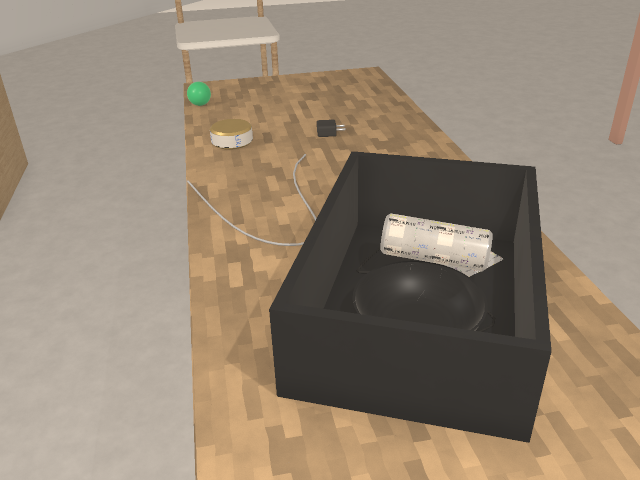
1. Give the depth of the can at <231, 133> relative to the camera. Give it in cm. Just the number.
119
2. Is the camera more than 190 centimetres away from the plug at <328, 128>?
Nope.
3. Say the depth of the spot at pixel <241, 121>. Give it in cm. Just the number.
124
